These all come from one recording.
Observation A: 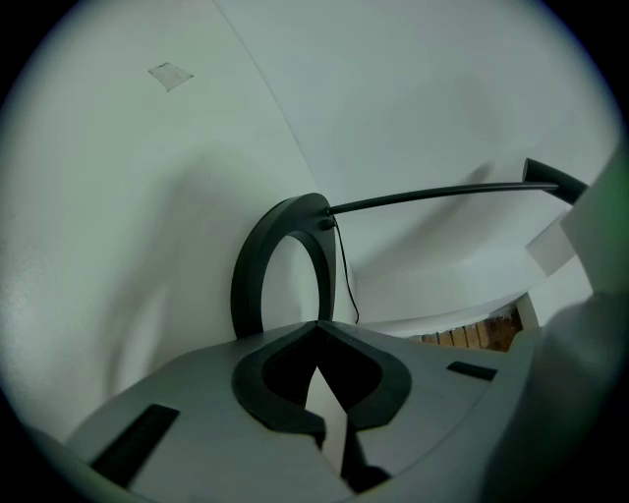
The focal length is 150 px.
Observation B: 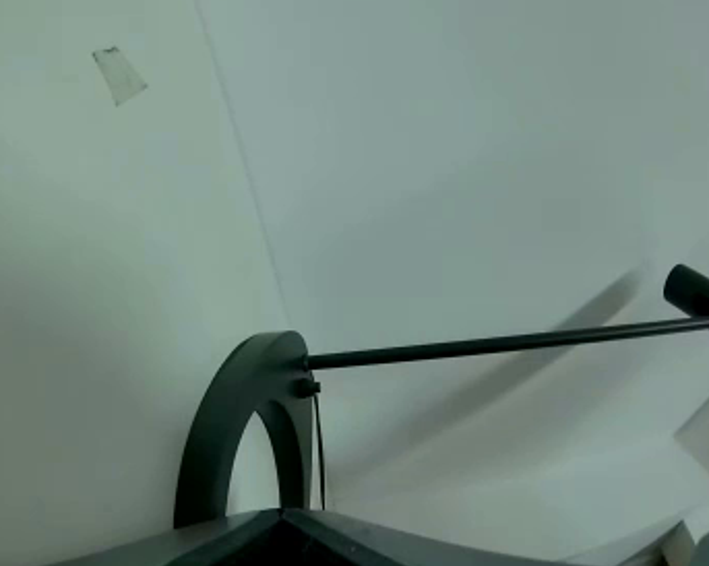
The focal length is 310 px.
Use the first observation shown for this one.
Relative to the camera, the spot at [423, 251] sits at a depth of 33.5 cm.
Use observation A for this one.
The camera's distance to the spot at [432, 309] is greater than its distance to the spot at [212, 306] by 25.1 cm.
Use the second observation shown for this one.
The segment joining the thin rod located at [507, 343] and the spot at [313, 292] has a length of 16.6 cm.
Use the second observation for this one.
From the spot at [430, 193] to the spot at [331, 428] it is 27.4 cm.
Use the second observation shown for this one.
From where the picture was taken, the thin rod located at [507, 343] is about 20.7 cm away.
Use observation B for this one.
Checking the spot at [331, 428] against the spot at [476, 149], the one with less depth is the spot at [476, 149].
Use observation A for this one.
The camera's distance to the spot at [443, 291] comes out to 32.6 cm.
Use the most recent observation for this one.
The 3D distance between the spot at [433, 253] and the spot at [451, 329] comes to 8.2 cm.
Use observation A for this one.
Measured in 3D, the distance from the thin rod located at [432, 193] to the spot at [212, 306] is 21.2 cm.
